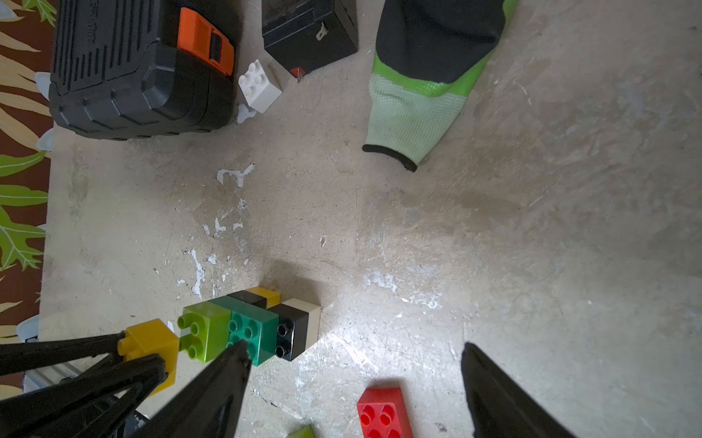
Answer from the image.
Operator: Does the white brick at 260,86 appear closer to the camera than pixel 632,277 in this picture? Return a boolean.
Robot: False
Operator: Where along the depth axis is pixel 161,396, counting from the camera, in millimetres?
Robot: 327 mm
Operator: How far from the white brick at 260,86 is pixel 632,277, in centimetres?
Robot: 31.3 cm
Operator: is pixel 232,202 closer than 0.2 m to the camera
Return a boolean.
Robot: False
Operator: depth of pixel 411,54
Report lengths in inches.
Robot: 7.1 in
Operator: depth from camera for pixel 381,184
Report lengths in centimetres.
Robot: 20.9 cm
